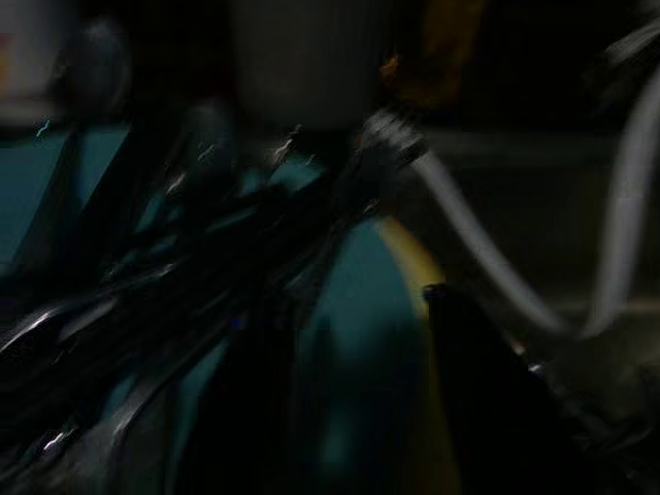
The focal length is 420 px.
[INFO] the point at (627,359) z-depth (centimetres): 44
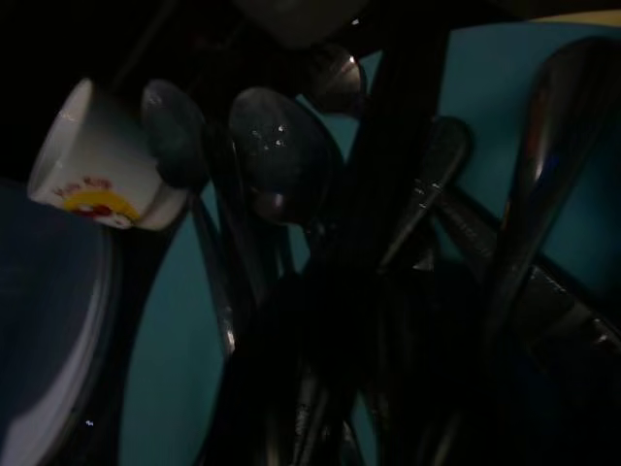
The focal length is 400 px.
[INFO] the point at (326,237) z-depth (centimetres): 12
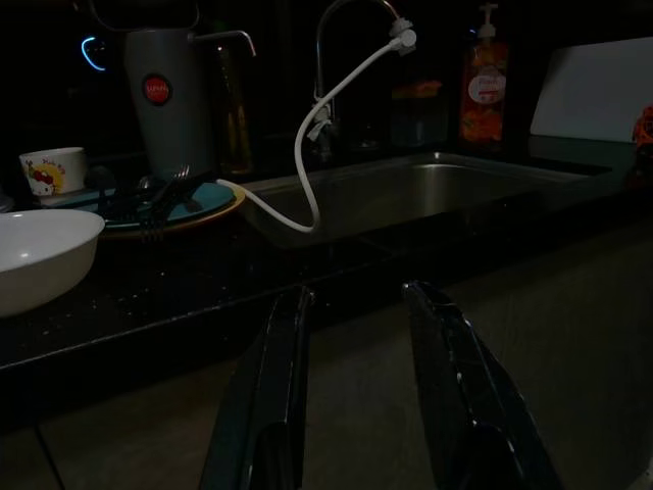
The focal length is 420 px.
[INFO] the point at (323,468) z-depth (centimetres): 44
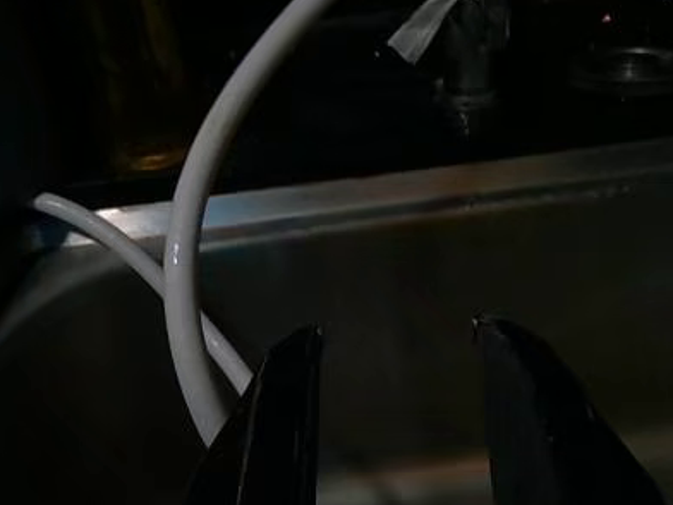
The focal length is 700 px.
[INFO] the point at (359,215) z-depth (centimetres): 37
